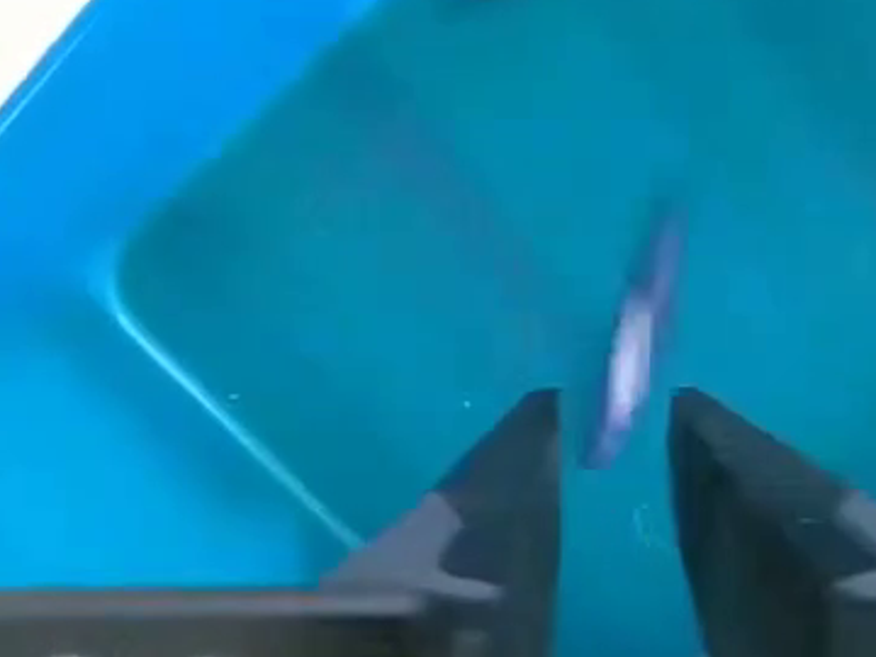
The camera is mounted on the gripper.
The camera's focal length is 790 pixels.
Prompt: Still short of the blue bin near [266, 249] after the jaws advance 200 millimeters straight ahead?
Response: no

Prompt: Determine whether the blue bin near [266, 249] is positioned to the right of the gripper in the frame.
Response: no

